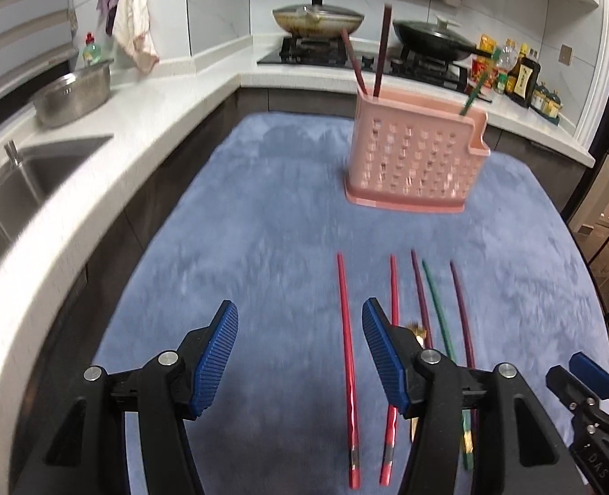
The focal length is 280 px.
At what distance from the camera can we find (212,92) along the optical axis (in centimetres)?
49.6

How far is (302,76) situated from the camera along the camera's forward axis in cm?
60.5

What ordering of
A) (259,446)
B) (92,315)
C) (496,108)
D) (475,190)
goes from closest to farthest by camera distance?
(259,446)
(92,315)
(475,190)
(496,108)

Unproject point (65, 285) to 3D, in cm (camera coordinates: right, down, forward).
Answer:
(-25.6, 4.6, 20.9)

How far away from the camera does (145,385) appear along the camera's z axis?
61 millimetres

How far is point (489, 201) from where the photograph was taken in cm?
38.2

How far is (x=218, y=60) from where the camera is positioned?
2.355 feet

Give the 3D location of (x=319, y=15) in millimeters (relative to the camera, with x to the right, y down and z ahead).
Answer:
(49, -689, 606)

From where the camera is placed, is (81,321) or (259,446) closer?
(259,446)

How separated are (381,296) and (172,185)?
393 millimetres

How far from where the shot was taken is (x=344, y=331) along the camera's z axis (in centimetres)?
24.6

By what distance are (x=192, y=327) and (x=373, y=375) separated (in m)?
0.173

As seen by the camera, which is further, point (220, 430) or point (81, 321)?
point (81, 321)

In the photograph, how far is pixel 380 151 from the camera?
0.297 metres

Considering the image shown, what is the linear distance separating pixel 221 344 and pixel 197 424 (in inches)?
6.09

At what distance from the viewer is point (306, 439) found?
18.3cm

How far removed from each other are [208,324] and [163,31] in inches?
30.62

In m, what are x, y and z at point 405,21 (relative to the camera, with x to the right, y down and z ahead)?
(0.367, -0.793, 0.679)

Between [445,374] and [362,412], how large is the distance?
0.166m

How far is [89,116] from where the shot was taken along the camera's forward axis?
0.458 meters

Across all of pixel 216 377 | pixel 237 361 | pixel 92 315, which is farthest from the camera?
pixel 92 315

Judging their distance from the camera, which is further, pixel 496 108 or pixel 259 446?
pixel 496 108

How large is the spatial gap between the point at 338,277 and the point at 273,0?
122.9 cm
